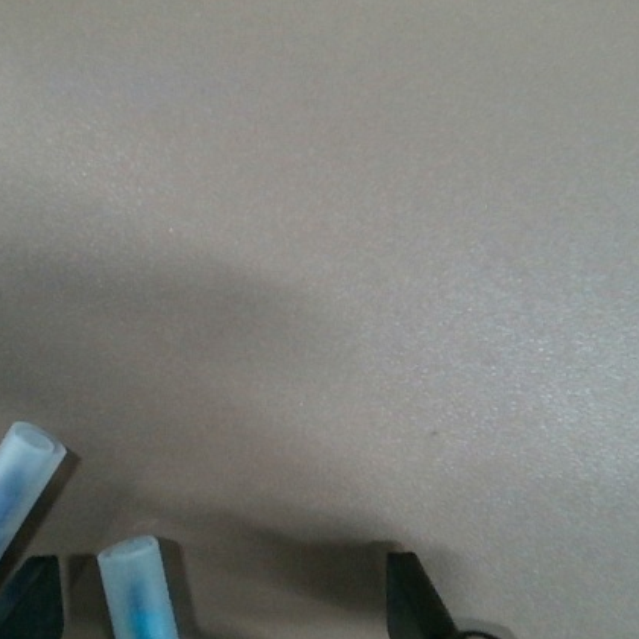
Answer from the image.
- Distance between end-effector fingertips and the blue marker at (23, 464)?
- 6.1 centimeters
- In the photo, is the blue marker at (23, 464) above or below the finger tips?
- above
